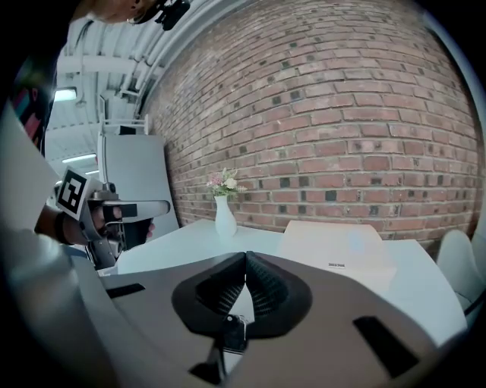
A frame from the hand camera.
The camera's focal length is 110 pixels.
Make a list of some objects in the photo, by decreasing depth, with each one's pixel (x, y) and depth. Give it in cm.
1. white vase: [225, 222], 52.6 cm
2. flower bouquet: [224, 183], 47.3 cm

